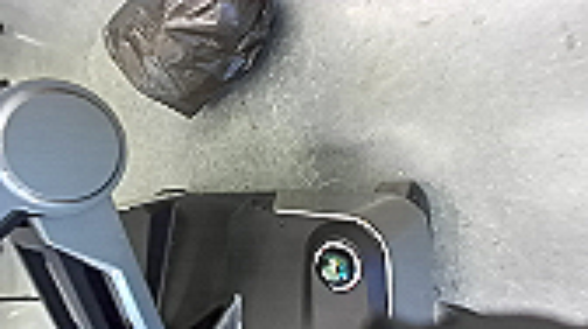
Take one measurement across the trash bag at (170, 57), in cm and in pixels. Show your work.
Actual size ~ 29.5 cm
Edge pixels: (113, 57), (257, 57)
Apparent size = 257 - 113 = 144 px
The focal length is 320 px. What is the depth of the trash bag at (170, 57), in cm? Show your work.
Distance from the camera = focal length * actual size / apparent size = 320 * 29.5 / 144 = 65.6 cm
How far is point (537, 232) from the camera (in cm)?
47.6
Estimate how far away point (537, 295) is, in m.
0.476
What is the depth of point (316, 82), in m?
0.670
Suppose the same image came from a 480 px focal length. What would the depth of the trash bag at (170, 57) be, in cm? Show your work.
Distance from the camera = focal length * actual size / apparent size = 480 * 29.5 / 144 = 98.3 cm
